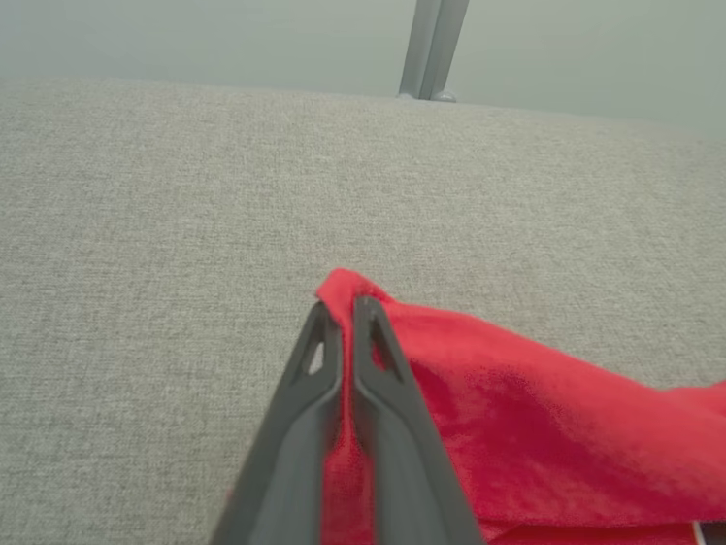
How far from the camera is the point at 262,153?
26.9cm

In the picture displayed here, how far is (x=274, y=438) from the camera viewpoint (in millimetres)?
67

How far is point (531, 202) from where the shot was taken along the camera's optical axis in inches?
10.67

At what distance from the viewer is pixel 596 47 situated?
701 millimetres

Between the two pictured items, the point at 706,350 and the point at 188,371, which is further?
the point at 706,350

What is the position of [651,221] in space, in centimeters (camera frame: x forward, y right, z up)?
(27.5, 16.2, 2.8)

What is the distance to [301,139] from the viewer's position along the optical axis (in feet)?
0.946

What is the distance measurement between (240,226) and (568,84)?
26.97 inches

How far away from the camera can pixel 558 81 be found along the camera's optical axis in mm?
731

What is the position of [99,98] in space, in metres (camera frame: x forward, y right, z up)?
(0.298, -0.172, 0.114)

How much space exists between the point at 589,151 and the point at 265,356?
0.919ft

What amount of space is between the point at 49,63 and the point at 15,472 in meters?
0.641

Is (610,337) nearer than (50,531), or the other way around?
(50,531)

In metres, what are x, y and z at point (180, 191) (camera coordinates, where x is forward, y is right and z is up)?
(0.232, -0.092, 0.041)

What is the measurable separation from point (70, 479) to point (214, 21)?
603 millimetres

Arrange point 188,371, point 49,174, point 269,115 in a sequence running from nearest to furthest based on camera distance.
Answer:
point 188,371 → point 49,174 → point 269,115

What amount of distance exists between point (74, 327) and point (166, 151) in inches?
4.96

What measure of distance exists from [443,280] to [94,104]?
0.808ft

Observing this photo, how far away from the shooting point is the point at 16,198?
0.212m

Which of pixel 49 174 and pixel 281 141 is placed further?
pixel 281 141

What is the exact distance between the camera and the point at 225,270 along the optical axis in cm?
19.8

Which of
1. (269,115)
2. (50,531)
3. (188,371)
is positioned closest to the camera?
(50,531)

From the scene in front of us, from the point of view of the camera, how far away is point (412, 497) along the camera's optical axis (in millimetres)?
63
